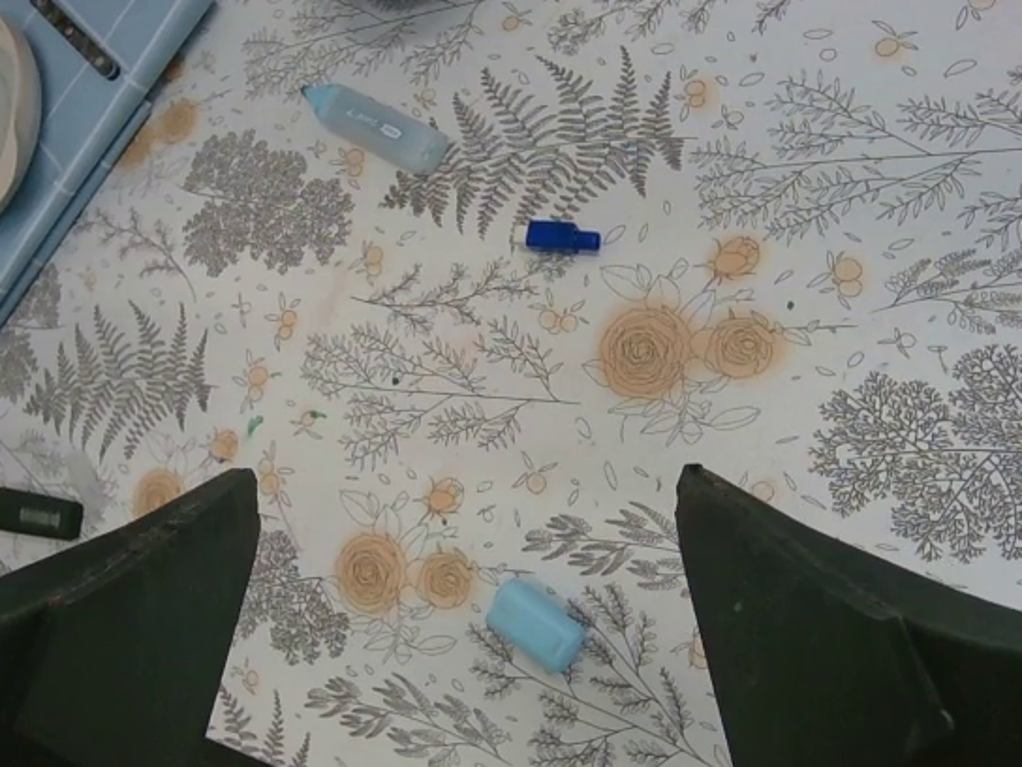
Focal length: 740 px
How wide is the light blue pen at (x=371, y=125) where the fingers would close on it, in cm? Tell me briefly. Somewhere near 2.4 centimetres.
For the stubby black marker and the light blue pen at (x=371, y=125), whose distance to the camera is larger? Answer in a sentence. The stubby black marker sits farther back.
